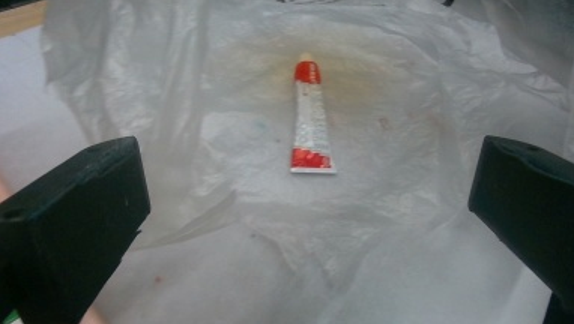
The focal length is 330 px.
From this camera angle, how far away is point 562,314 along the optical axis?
60 mm

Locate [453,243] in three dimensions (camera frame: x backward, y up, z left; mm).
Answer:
(-207, -53, -108)

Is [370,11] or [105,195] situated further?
[370,11]

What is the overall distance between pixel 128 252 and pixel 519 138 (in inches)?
12.19

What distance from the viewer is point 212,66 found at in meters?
0.314

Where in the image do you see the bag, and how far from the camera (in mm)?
(425, 84), 312 mm

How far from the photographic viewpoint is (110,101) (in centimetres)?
27.7

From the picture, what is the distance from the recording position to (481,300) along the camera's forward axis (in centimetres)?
18.5

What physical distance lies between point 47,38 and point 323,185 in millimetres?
322

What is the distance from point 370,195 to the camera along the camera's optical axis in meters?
0.229

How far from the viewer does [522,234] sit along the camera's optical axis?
0.068m

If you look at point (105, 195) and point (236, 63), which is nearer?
point (105, 195)

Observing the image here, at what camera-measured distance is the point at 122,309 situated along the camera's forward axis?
17.4cm

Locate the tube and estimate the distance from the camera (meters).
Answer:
(308, 119), 0.268 meters

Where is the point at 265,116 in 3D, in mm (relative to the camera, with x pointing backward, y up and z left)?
(-273, 38, 18)

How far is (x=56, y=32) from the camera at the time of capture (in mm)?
344

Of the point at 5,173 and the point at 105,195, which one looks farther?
the point at 5,173

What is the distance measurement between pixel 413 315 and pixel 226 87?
0.752 feet

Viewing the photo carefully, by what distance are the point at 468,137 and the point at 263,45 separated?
0.215m
